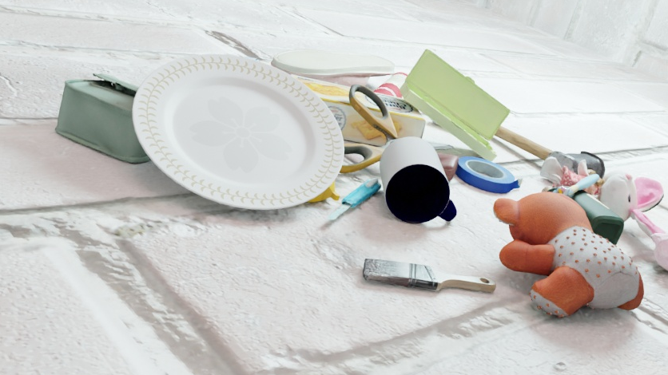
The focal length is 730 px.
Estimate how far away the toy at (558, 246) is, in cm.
83.4
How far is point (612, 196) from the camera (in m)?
1.042
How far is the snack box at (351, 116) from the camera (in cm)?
113.8
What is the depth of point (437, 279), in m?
0.750
